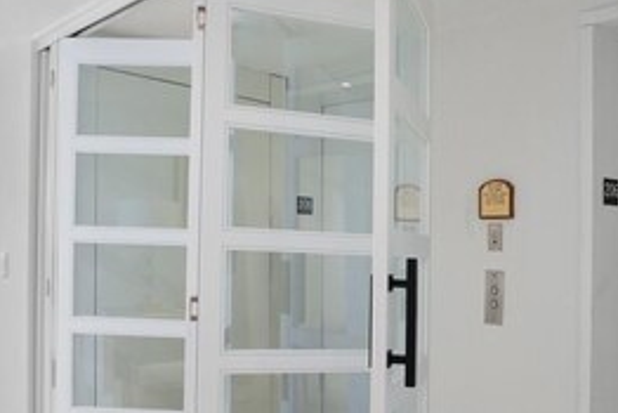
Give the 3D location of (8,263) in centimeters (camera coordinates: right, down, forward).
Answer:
(-155, 29, 358)

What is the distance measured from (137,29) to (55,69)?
17.4 inches

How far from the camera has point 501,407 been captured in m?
3.19

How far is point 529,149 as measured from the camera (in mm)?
3168

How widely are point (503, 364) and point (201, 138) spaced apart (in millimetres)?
1711

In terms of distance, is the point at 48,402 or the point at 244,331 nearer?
the point at 244,331

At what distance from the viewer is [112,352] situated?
10.6ft

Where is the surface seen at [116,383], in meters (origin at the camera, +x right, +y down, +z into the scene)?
(-0.88, 0.81, 3.21)

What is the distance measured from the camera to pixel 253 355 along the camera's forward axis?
93.7 inches

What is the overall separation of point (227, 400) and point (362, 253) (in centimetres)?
67

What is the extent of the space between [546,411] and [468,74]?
150cm

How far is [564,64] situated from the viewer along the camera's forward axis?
309 centimetres

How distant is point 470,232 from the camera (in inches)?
132

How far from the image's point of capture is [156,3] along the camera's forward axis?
3.03 meters

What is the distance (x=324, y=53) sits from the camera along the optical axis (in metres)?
2.57

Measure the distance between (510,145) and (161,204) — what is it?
1537mm

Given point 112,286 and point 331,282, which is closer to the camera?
point 331,282

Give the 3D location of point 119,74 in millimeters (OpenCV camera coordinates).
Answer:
(-872, -596, 3265)

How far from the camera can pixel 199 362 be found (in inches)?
91.7

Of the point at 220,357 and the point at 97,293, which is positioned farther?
the point at 97,293

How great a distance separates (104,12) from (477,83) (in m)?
1.66
